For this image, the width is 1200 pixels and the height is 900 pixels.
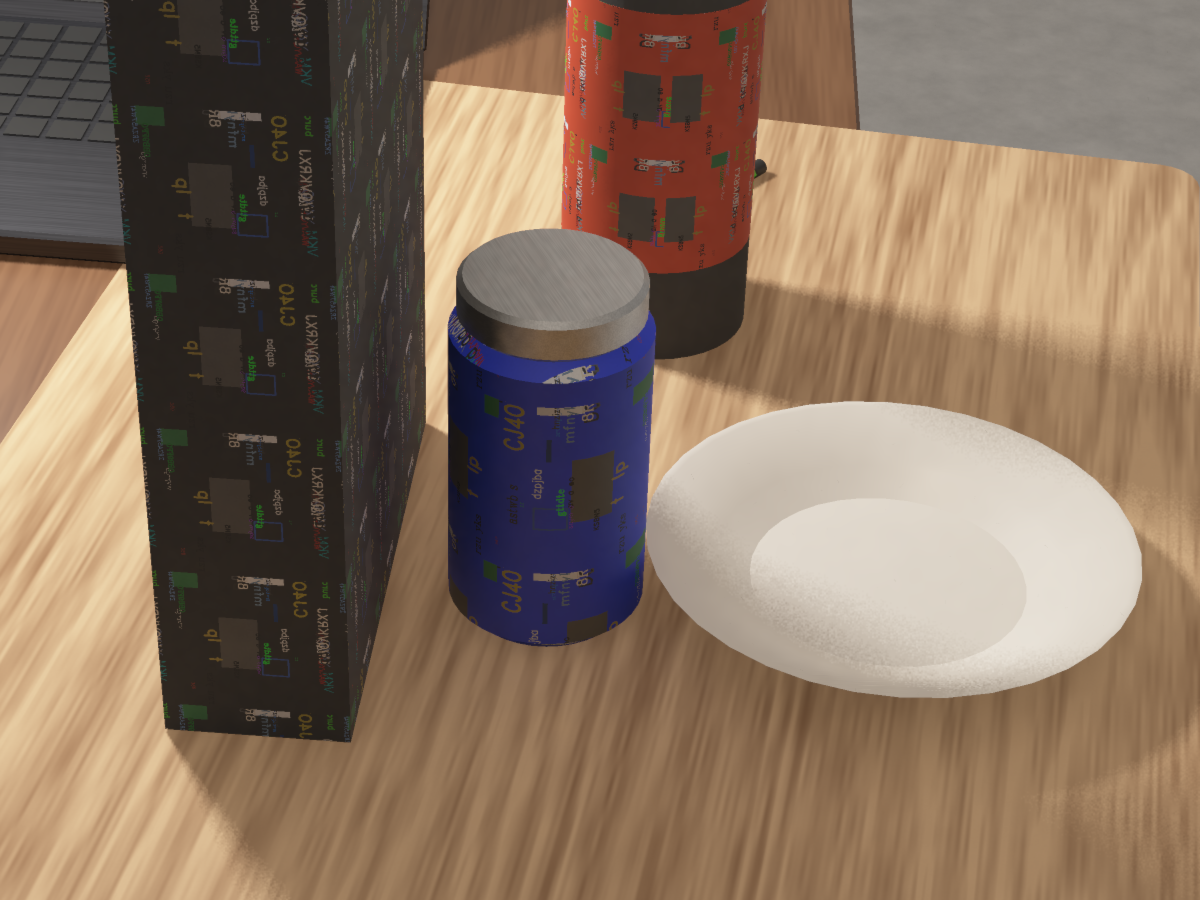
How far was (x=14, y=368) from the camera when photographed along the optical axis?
1017 millimetres

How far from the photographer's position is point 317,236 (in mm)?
732

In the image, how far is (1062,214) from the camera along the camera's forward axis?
3.751 feet

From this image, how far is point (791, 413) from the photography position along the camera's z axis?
3.173 ft

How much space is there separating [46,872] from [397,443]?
0.203 meters

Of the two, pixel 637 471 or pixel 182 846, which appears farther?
pixel 637 471

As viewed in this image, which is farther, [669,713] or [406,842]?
[669,713]

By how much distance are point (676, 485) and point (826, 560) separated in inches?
2.36

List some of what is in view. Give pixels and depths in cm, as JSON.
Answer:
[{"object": "jar", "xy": [549, 435], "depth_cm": 82.7}]

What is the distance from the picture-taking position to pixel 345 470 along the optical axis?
78.4 centimetres

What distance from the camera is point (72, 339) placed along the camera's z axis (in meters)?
1.034

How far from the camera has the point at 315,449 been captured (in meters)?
0.774

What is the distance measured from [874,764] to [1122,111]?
8.390ft

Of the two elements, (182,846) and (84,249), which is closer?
(182,846)

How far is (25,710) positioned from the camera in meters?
0.848

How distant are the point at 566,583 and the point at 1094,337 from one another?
1.000ft

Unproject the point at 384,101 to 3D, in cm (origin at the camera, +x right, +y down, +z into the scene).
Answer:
(-6.8, -11.0, 81.5)

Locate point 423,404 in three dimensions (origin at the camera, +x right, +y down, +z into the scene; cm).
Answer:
(-6.7, -1.7, 98.0)
